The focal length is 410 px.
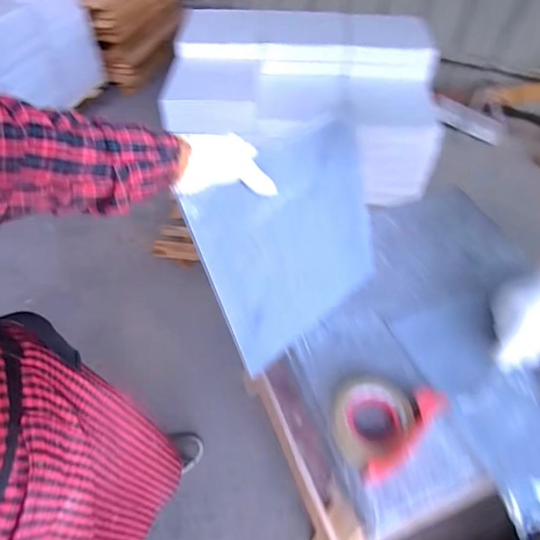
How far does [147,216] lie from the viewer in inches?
66.42

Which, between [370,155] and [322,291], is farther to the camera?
[370,155]

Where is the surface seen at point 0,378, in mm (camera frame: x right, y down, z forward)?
(-219, 88, 336)

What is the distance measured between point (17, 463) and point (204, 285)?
3.547 feet

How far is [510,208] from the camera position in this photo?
1893 mm

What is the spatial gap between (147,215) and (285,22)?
0.969 meters

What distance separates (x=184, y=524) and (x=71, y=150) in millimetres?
1006

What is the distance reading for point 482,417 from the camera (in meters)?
0.572

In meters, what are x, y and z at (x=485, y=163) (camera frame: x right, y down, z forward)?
(1.018, -0.504, 1.957)

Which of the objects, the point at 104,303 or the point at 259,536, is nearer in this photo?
the point at 259,536

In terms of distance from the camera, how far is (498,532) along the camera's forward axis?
98.1 cm

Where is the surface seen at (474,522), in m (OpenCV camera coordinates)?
(0.499, 0.618, 1.012)

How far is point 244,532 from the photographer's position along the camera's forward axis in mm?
1032

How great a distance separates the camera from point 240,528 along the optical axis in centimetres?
103.8

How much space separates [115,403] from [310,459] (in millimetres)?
443

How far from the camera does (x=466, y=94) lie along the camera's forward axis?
2.051 meters

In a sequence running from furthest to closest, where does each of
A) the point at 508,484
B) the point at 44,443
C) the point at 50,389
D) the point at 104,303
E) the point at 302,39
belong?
the point at 302,39 → the point at 104,303 → the point at 508,484 → the point at 50,389 → the point at 44,443

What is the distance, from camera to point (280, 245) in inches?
22.98

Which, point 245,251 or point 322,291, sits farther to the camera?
point 322,291

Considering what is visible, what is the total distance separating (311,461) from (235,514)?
37.5cm

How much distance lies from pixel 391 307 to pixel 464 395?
180mm

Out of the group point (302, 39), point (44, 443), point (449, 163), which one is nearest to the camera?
point (44, 443)

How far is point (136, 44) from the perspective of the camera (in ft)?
7.733
